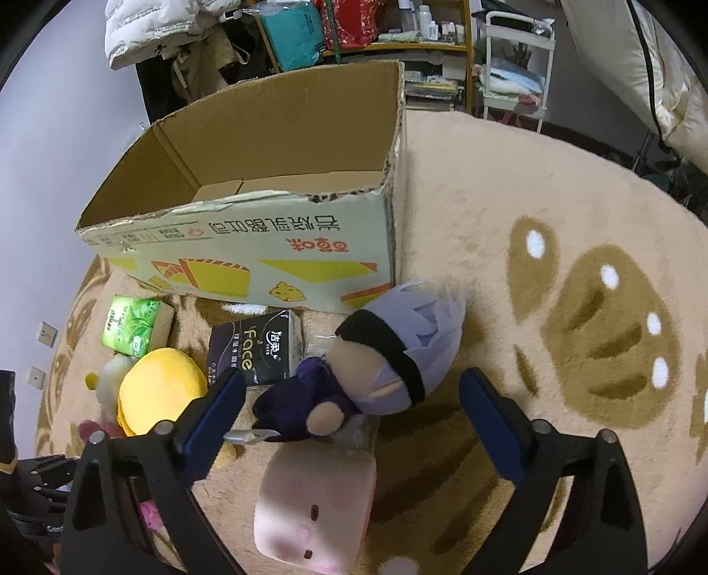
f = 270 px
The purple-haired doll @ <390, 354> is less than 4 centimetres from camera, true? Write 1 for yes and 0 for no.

0

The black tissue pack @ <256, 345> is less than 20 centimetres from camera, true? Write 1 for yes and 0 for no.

1

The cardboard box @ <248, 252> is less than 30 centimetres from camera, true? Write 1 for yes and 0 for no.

1

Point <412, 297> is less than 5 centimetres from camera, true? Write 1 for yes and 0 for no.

0

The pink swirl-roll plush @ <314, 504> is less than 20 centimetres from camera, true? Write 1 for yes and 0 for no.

1

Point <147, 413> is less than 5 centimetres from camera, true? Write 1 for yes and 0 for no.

0

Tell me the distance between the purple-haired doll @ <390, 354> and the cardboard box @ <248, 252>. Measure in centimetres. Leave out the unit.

8.1

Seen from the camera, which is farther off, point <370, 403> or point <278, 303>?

point <278, 303>

